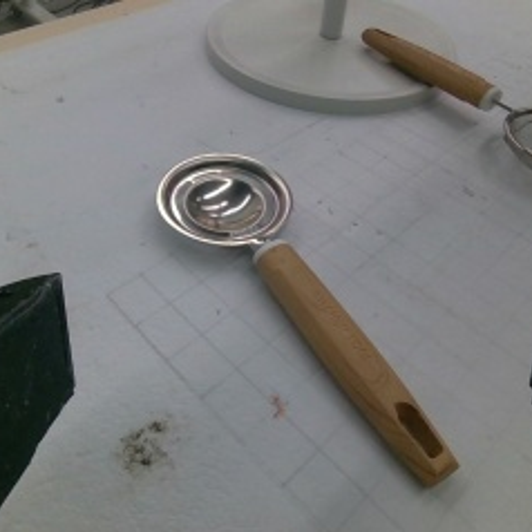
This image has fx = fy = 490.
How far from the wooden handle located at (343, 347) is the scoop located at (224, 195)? About 0.11 m
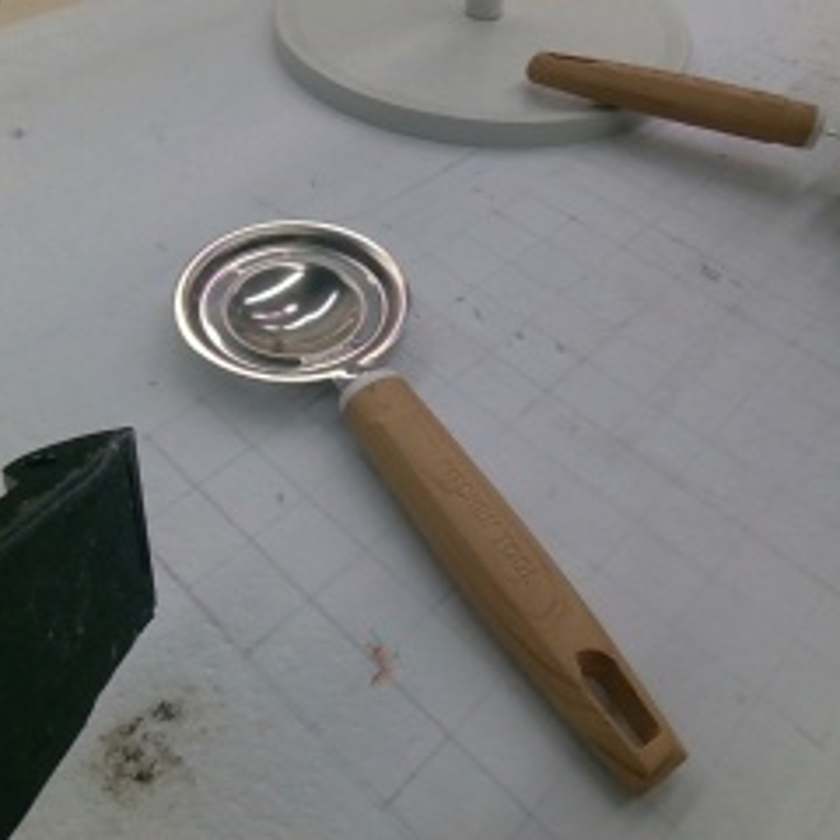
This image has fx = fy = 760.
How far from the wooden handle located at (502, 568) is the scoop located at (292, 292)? About 0.12 m
